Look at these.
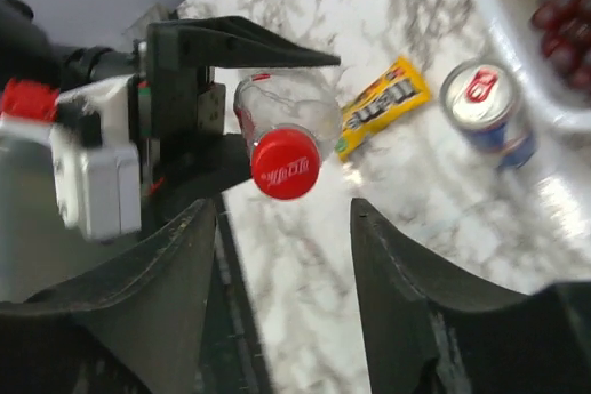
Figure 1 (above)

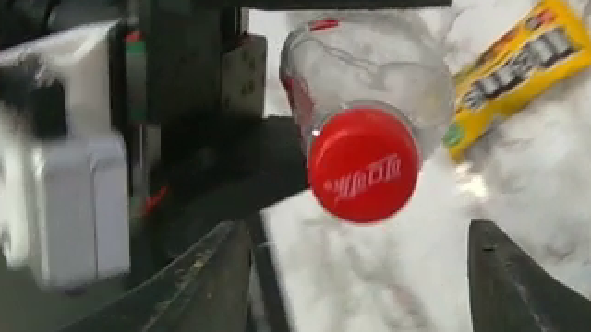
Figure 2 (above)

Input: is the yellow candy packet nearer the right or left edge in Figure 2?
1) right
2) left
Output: 1
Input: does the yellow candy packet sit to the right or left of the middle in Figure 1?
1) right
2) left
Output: 1
